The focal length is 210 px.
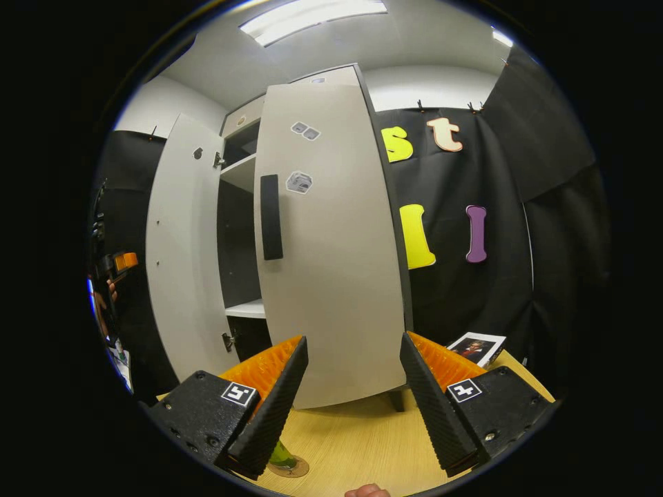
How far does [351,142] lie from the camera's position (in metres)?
0.331

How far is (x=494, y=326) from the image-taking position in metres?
0.659

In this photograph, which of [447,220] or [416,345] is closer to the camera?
[416,345]

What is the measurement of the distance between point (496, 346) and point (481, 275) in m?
0.462

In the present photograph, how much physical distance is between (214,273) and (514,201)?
1.255 m

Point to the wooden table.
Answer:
(353,442)

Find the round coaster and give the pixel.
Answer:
[295,472]

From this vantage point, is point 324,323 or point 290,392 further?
point 324,323

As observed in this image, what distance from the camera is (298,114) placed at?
325 mm

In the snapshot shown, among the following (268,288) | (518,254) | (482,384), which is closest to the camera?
(482,384)

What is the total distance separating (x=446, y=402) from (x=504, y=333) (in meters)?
1.036

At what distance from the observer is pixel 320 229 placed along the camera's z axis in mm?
302

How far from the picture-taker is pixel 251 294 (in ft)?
2.346

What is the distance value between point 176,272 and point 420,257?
0.831m

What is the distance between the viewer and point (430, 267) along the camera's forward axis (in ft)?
2.470

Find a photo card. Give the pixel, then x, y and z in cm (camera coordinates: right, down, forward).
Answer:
(475,347), at (34.7, 26.6, 35.4)

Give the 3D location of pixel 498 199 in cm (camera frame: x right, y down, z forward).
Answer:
(73.1, -27.6, 66.9)

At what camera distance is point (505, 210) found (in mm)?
658

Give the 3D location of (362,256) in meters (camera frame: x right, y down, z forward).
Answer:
(0.045, 0.013, 0.304)

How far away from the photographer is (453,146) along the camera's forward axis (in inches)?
28.16
